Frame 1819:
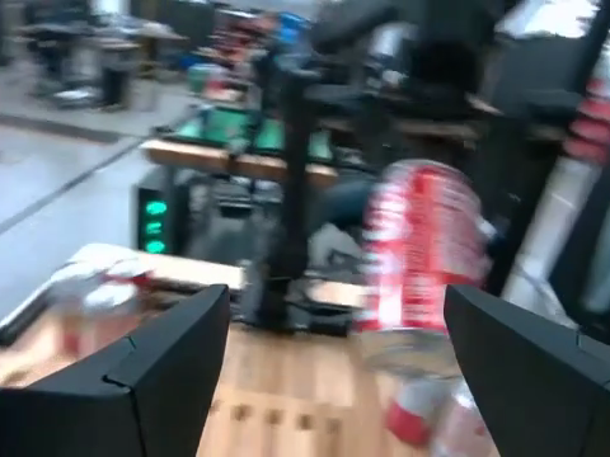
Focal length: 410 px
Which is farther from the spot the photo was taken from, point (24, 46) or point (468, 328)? point (24, 46)
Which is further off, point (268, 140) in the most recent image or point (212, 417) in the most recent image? point (268, 140) in the most recent image
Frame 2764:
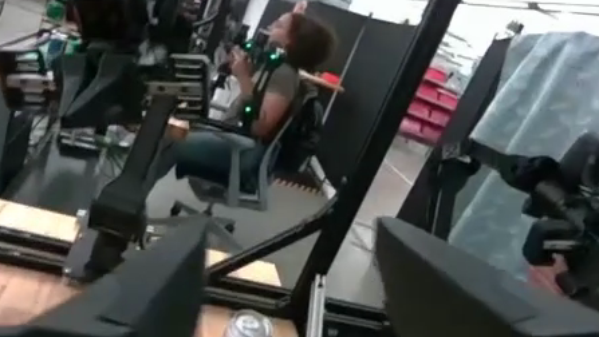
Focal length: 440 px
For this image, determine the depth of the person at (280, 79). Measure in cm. 200 centimetres
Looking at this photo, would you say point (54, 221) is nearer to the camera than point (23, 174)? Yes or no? yes
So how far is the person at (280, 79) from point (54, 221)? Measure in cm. 137 centimetres
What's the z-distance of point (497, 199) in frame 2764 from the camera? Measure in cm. 245 centimetres
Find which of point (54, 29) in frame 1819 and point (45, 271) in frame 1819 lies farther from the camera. point (54, 29) in frame 1819
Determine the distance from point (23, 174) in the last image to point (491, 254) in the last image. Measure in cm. 258 centimetres
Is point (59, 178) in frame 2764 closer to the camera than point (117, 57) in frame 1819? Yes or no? yes
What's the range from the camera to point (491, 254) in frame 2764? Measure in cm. 248 centimetres
